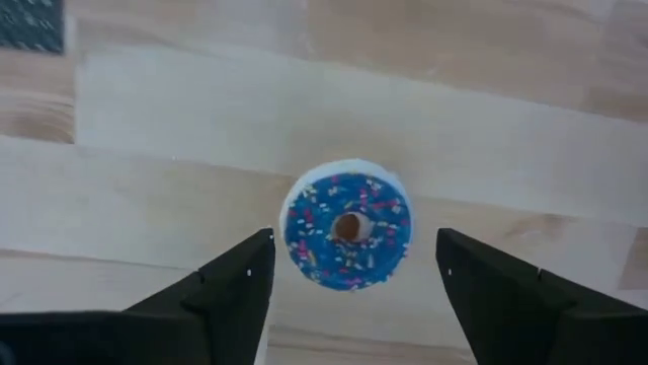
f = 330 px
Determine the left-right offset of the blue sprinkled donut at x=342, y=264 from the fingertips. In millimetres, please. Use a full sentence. The lateral shift required before the jaws line up with the blue sprinkled donut is 5 mm left.
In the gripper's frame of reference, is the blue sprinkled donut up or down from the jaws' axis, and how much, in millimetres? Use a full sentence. In the gripper's own frame, the blue sprinkled donut's up/down displacement from the approach line is 9 mm down.
